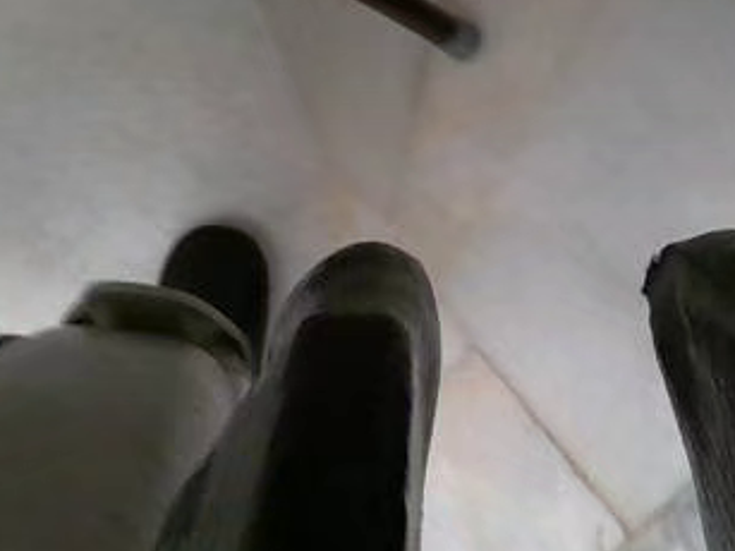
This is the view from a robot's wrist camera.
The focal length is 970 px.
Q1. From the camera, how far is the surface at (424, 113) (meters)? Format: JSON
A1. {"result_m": 0.625}

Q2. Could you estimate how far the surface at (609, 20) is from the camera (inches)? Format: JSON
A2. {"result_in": 24.6}

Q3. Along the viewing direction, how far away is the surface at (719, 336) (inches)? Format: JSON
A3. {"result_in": 3.2}

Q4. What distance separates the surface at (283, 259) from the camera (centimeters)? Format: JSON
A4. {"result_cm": 63.3}

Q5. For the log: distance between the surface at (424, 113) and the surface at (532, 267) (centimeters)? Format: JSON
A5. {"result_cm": 12.4}

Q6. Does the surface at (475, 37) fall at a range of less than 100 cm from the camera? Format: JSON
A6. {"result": true}

